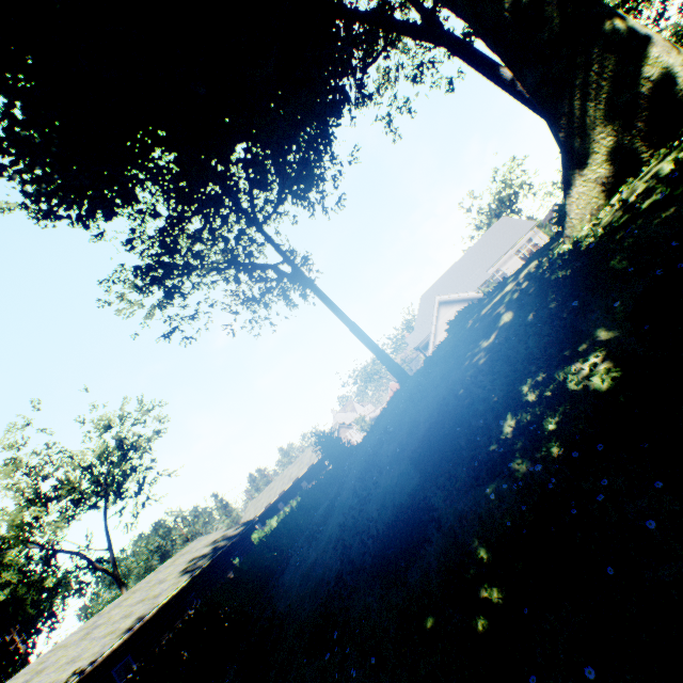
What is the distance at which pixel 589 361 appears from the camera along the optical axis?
476 centimetres

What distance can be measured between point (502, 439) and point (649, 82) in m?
7.19

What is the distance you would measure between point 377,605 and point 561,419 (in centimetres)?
407

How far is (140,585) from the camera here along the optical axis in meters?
24.8

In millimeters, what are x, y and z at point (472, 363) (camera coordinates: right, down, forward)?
(3065, 513, 8008)

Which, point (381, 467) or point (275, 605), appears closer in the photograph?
point (381, 467)

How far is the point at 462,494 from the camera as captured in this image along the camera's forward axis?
544 centimetres

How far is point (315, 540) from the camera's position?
10789 millimetres

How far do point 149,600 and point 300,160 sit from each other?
1079 inches

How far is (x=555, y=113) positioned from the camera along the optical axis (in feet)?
23.9

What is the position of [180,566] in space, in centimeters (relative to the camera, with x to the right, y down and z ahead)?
(-1185, 1657, 2519)

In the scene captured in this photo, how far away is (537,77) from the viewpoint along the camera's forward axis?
734cm

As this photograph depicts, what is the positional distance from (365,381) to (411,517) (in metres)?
57.6

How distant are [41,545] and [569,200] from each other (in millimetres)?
47574

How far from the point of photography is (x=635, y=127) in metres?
6.66

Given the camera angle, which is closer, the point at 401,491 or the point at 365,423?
the point at 401,491

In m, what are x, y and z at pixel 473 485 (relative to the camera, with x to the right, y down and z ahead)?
(2.04, 2.22, 5.28)

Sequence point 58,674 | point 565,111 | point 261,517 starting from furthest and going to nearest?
1. point 261,517
2. point 58,674
3. point 565,111

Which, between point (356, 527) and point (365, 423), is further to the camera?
point (365, 423)

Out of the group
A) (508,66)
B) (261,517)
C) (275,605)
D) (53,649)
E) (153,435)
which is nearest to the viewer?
(508,66)

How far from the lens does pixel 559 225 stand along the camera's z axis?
34.9 feet

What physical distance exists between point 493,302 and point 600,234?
125 inches

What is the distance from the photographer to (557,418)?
4.65m
